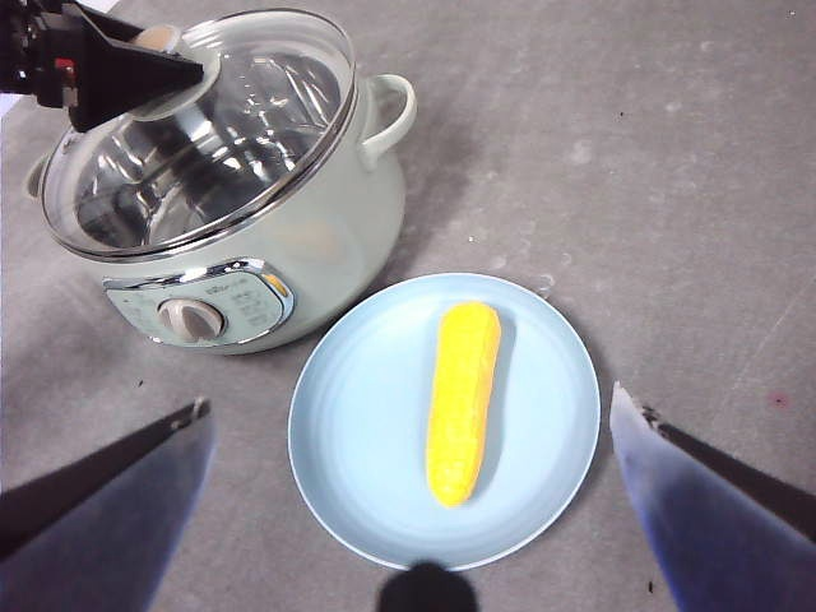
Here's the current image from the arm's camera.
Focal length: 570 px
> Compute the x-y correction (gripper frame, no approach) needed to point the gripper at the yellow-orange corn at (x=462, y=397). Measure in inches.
right 1.1 inches / down 4.2 inches
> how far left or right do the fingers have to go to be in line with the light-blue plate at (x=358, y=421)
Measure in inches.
left 1.6 inches
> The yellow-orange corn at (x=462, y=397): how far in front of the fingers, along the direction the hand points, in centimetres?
19.1 centimetres
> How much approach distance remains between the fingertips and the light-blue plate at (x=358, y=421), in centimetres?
21.9 centimetres
